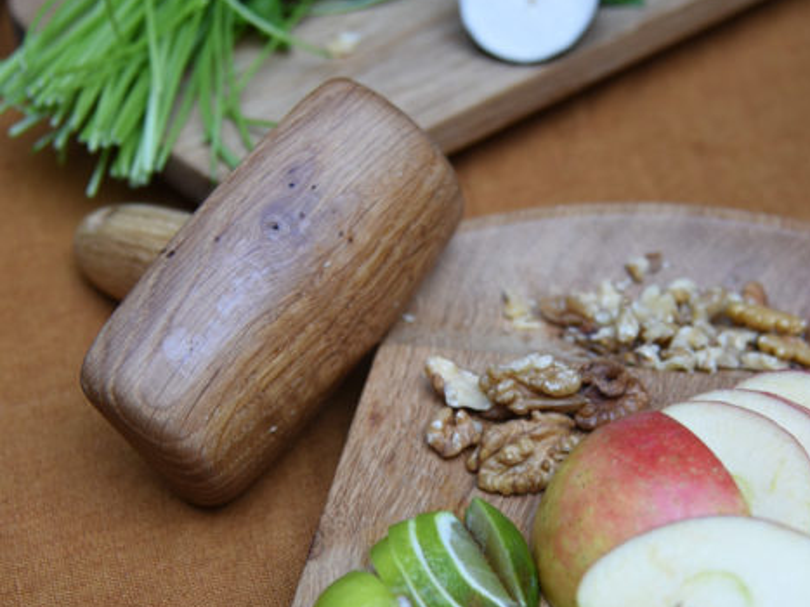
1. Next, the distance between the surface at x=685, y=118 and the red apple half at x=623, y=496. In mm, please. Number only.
260
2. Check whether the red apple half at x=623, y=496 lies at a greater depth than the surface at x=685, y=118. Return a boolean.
false
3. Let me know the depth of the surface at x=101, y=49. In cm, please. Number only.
77.4
